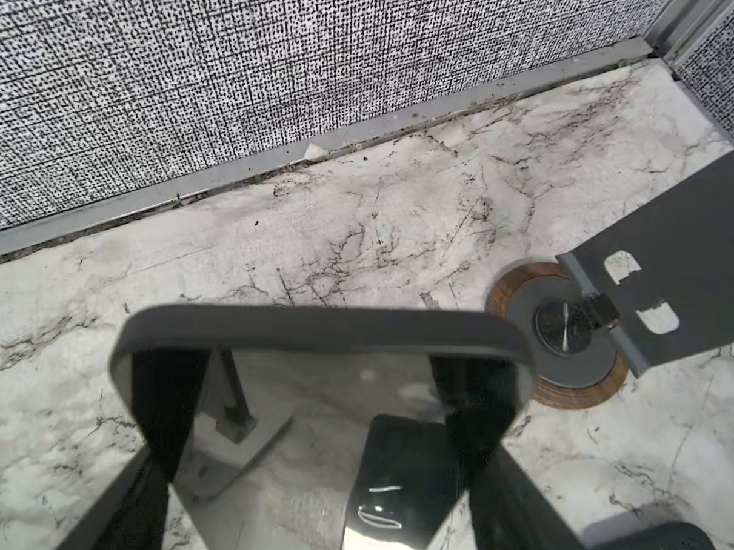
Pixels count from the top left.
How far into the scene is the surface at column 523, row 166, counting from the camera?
352 millimetres
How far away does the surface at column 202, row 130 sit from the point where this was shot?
313 millimetres
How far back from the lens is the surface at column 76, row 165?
292 millimetres
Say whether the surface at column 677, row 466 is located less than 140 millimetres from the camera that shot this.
No
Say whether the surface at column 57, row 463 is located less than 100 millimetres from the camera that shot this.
No
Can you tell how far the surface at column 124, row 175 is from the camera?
318 millimetres
